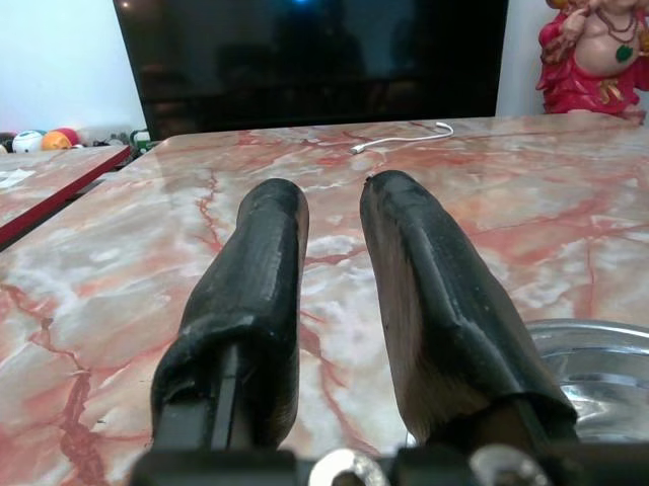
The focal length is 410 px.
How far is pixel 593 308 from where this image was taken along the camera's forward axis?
289mm

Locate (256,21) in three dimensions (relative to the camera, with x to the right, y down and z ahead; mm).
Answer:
(-181, -572, 1076)

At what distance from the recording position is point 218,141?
85.1 centimetres

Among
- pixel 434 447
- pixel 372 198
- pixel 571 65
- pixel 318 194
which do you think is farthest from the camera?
pixel 571 65

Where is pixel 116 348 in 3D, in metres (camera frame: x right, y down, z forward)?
(-0.147, 0.077, 0.287)

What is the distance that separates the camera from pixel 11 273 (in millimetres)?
399

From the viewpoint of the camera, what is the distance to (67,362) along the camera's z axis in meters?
0.28

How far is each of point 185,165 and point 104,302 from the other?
1.322 ft

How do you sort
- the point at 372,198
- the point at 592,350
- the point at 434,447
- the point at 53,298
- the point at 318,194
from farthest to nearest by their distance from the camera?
the point at 318,194 > the point at 53,298 > the point at 592,350 > the point at 372,198 > the point at 434,447

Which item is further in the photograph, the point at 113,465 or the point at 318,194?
the point at 318,194

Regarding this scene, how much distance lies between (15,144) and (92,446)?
1.27m

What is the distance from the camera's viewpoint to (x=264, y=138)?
2.760 feet

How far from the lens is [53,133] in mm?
1188

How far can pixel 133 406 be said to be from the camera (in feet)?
0.79

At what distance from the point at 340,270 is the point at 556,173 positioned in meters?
0.36

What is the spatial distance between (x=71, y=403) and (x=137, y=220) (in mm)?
282

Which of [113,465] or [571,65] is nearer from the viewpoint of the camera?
[113,465]

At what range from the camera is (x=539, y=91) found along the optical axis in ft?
3.90

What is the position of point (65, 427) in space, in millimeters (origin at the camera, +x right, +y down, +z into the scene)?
(-146, 107, 231)

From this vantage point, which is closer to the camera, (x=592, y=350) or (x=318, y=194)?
(x=592, y=350)

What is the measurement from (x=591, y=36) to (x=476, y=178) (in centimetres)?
74.2

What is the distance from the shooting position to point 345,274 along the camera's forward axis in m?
0.34

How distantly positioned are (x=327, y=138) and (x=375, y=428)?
65.8 centimetres
